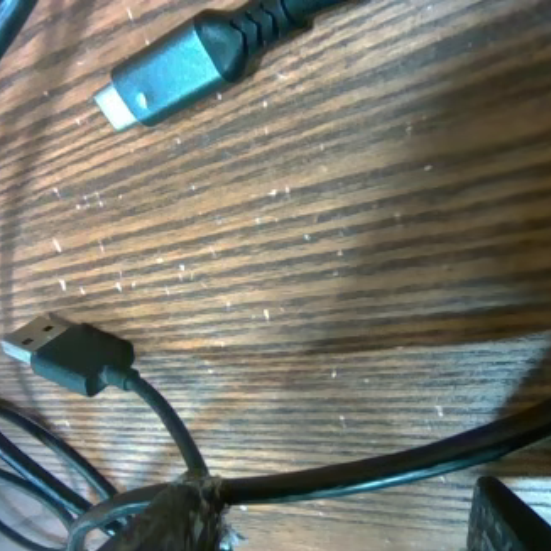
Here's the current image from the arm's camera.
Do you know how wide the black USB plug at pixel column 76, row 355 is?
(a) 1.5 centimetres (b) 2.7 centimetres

a

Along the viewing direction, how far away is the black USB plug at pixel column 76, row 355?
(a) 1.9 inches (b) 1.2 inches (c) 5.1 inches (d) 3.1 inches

c

